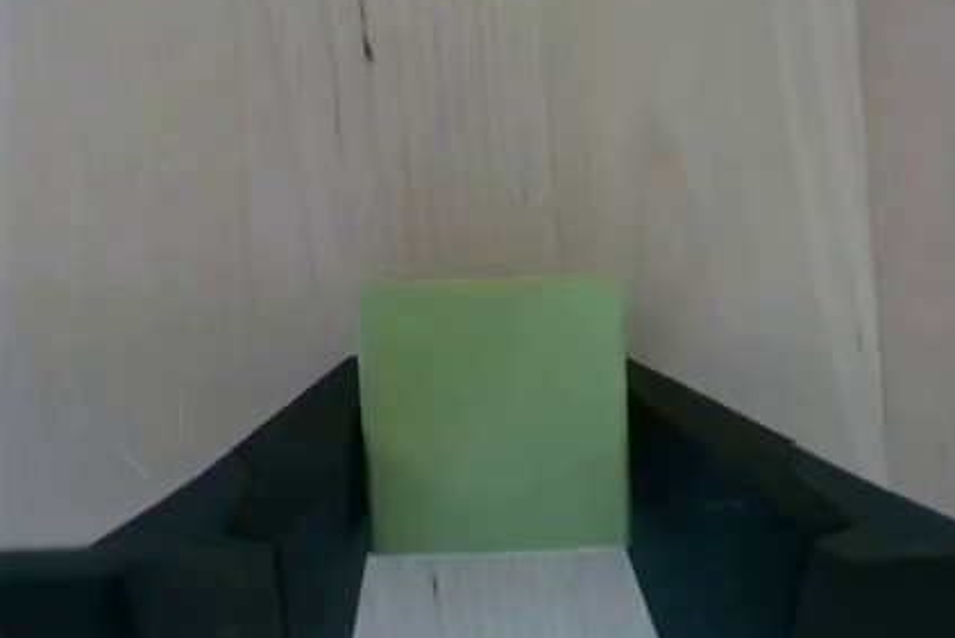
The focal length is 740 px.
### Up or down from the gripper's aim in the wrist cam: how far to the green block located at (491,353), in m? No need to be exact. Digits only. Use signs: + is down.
-0.02

